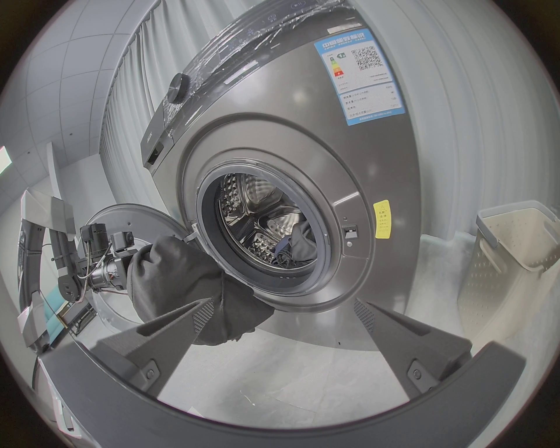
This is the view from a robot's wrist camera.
which farther point x=346, y=275 or point x=288, y=86 - point x=346, y=275
point x=285, y=258 z distance from camera - 17.3 inches
depth of point x=335, y=124 - 5.7 inches
point x=316, y=177 depth from viewpoint - 7.6 inches
point x=230, y=347 camera depth - 20.9 inches
point x=344, y=355 depth from viewpoint - 14.8 inches
